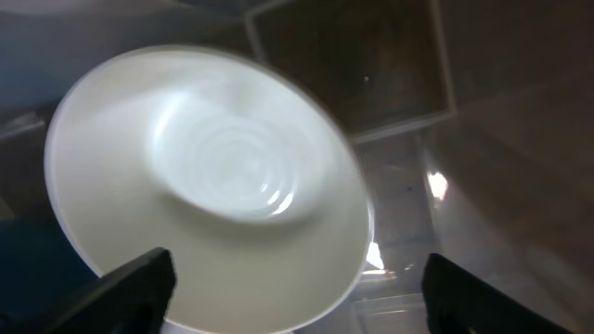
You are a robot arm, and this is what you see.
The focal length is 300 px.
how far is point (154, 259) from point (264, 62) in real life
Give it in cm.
9.6 centimetres
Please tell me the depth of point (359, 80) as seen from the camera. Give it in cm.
13.6 centimetres
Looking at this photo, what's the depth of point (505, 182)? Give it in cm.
14.3 centimetres
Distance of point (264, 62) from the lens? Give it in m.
0.139 metres
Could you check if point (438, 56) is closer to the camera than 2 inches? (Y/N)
N
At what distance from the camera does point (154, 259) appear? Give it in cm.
8.4 centimetres
